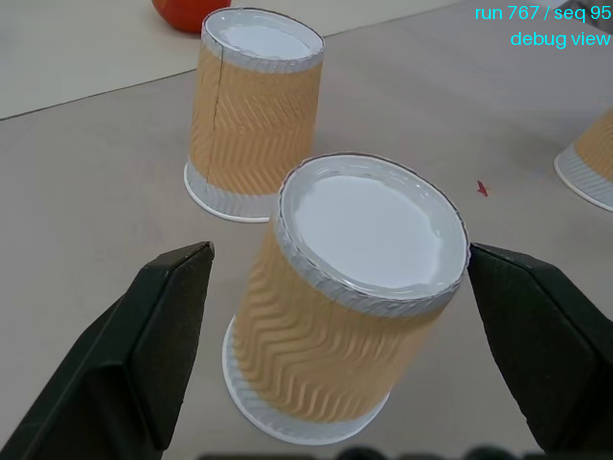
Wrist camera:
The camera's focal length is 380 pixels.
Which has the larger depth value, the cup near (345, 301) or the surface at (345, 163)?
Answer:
The surface at (345, 163), I'd say.
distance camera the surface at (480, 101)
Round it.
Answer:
Close to 36 centimeters.
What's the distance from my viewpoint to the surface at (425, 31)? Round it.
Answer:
About 46 centimeters.
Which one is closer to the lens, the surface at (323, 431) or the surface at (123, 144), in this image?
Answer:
The surface at (323, 431) is the nearer one.
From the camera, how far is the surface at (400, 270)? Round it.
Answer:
It's roughly 9 centimeters from the lens.
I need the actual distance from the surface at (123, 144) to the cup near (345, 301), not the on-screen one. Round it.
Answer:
They're about 19 centimeters apart.
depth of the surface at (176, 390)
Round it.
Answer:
8 centimeters from the camera.
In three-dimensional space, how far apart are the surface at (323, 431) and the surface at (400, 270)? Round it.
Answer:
My estimate is 8 centimeters.
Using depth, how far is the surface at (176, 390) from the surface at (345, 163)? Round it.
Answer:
About 8 centimeters, straight-line.
